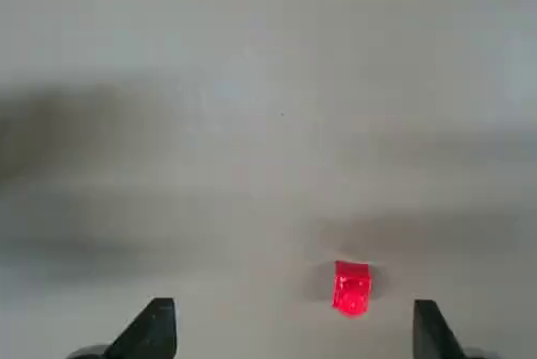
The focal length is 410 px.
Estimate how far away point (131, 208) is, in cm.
38.8
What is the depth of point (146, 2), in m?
0.364
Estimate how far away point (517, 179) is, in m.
0.371
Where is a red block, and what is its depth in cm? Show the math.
Location: (353, 277)
Endpoints: (334, 288), (370, 290)
Apparent span = √((370 - 334)² + (290 - 288)²) = 36 px
Physical span ≈ 3.1 cm
Depth = focal length · physical span / apparent span = 410 · 3.1 / 36 = 35.3 cm
